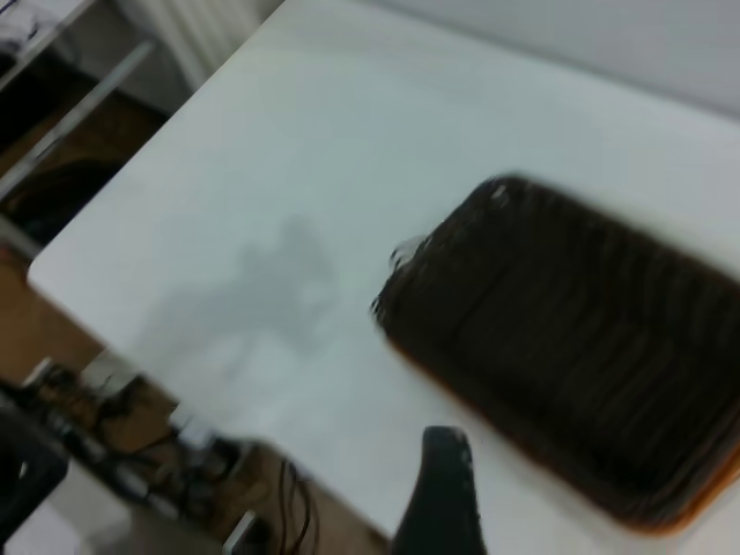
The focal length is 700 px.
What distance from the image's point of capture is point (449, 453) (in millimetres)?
111

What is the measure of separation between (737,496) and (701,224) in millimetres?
266

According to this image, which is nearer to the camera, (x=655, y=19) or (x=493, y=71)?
(x=655, y=19)

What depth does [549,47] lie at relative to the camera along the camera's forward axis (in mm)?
854

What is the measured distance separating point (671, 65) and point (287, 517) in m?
1.239

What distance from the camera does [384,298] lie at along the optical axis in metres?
0.645

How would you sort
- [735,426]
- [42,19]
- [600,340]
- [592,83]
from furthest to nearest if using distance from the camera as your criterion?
1. [42,19]
2. [592,83]
3. [600,340]
4. [735,426]

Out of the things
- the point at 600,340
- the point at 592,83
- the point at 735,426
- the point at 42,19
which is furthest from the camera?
the point at 42,19

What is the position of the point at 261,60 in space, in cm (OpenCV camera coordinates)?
(-15.0, -32.8, 103.8)

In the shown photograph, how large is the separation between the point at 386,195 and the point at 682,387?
39.2 centimetres

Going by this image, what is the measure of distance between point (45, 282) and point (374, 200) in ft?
1.513

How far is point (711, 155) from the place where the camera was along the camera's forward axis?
2.440 ft

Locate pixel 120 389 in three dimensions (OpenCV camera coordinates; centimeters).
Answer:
(-61.2, 26.6, 178.2)

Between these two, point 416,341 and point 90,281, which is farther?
point 90,281

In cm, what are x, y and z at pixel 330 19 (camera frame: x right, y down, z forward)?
(-4.9, -38.8, 103.6)

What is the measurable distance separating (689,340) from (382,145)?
17.28 inches

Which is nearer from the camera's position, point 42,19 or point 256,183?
point 256,183

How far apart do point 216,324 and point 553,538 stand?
1.435 feet

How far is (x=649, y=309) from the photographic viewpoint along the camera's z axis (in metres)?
0.629

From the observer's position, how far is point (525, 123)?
0.835 metres

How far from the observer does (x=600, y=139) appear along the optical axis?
79.2cm

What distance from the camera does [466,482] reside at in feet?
0.339

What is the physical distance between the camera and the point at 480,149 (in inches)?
32.94
